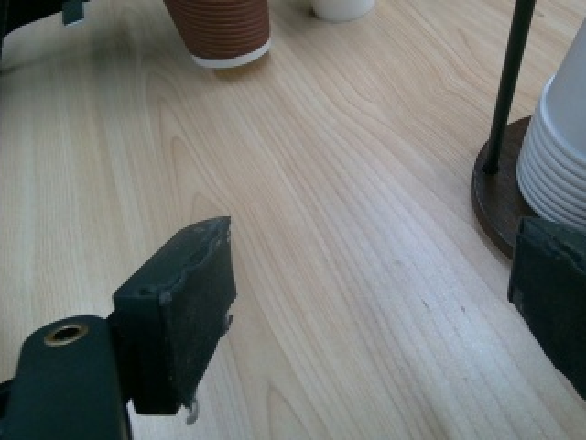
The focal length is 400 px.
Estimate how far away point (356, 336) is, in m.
0.185
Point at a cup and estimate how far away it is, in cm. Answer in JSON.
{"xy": [222, 26], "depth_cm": 26.4}
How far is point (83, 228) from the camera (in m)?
0.243
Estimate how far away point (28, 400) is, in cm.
5.1
